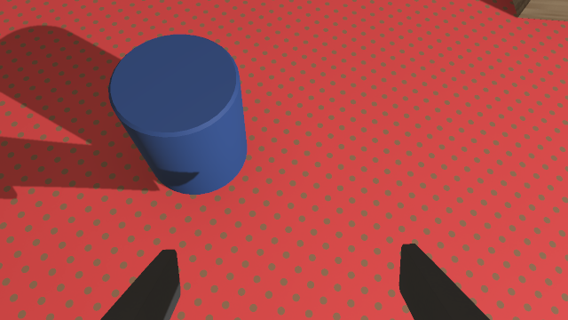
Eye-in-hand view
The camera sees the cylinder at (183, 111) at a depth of 14.8 centimeters.
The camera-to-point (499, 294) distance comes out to 17.9 centimeters.
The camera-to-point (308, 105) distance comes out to 22.6 centimeters.
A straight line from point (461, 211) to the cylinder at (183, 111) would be 15.0 centimeters long.
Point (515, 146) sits 21.7 centimeters from the camera.
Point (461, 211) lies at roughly 19.8 centimeters from the camera.
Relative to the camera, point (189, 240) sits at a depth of 18.6 centimeters.
